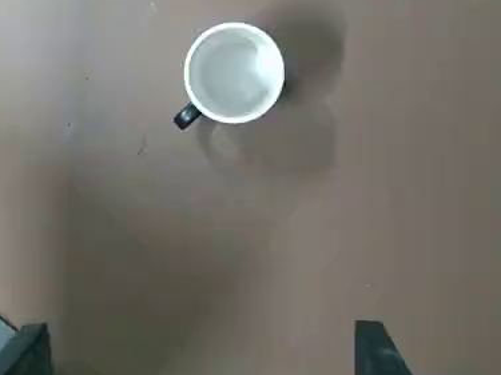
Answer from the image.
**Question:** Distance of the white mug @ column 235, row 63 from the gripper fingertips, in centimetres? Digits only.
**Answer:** 43.9

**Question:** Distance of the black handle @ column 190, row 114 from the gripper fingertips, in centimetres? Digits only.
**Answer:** 37.0

